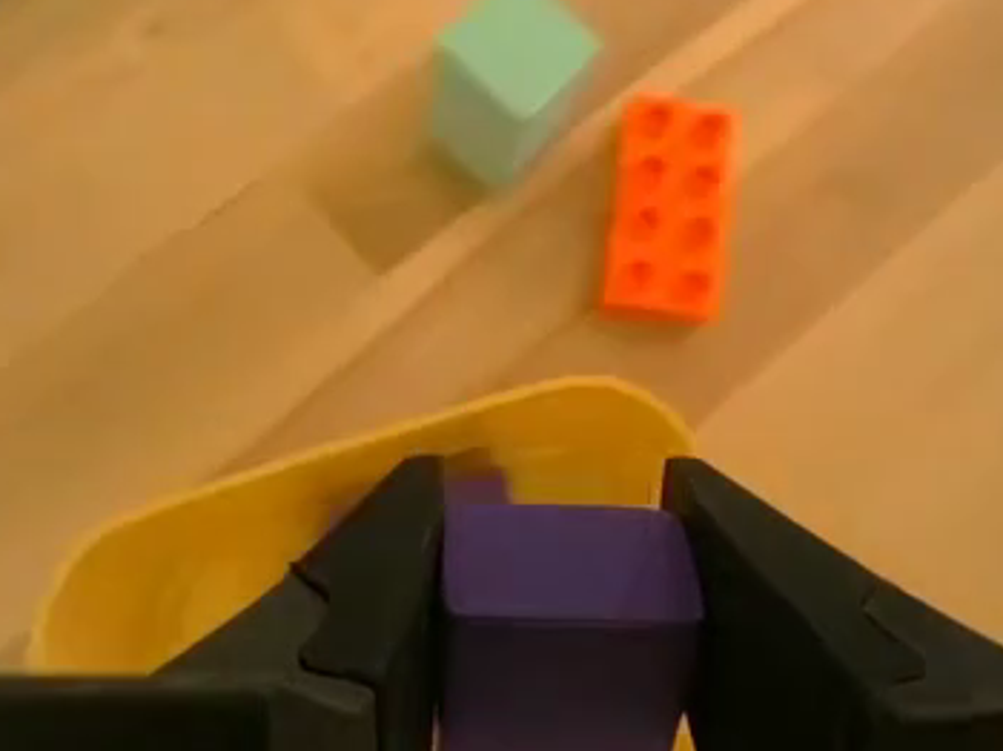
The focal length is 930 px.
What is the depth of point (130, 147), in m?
0.280
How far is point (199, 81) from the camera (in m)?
0.287
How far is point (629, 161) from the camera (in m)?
0.288
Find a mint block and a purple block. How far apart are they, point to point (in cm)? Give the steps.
Mint block: at (511, 73), depth ≈ 24.5 cm
Purple block: at (560, 649), depth ≈ 8.1 cm
Offset in the image plane ≈ 9.8 cm
Depth offset = 24.5 - 8.1 = 16.4 cm
Distance = √(offset in the image plane² + depth offset²) = √(9.8² + 16.4²) = 19.1 cm
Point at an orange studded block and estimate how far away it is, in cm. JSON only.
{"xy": [666, 204], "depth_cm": 28.6}
